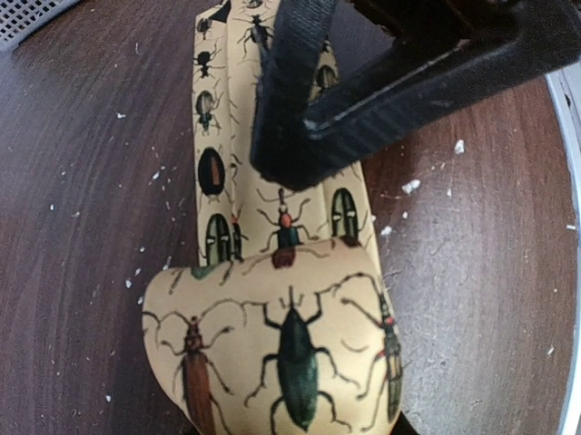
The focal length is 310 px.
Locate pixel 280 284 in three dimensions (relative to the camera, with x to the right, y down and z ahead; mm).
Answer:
(-4, 12, 64)

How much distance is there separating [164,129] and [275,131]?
0.107m

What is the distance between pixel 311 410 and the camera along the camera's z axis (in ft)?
0.160

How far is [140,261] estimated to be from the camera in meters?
0.121

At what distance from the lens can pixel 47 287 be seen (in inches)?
4.80

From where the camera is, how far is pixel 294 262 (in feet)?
0.224

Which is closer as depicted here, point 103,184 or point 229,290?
point 229,290

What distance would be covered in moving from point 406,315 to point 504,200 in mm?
67

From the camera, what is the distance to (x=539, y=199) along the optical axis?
11.1 centimetres

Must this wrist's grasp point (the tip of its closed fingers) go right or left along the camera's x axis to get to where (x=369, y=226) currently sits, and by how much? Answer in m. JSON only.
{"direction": "right", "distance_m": 0.025}

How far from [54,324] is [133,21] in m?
0.225

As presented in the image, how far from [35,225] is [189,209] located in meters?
0.109

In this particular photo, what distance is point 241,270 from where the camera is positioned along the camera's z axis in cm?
7.0

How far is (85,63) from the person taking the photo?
0.173 meters

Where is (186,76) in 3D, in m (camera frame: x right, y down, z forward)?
(-0.064, -0.085, 0.151)

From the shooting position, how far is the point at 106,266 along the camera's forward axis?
12.1 centimetres

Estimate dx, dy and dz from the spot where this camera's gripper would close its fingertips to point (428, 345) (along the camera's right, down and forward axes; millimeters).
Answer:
(47, -8, 6)

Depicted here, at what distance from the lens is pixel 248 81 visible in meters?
0.126

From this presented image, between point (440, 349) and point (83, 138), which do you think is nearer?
point (440, 349)

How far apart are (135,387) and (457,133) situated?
182mm

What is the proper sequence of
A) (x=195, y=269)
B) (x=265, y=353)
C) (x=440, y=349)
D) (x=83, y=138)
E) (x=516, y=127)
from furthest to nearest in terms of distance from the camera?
1. (x=83, y=138)
2. (x=516, y=127)
3. (x=440, y=349)
4. (x=195, y=269)
5. (x=265, y=353)

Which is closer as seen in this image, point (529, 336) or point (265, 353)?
point (265, 353)

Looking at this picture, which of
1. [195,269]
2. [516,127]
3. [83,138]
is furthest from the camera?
[83,138]

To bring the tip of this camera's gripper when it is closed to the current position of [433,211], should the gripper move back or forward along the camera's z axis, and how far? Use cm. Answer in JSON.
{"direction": "forward", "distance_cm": 2.1}

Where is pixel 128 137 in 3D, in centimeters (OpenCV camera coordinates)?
(-9.2, -4.8, 14.2)

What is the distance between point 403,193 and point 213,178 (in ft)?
0.257

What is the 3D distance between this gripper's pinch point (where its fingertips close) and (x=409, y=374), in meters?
0.040
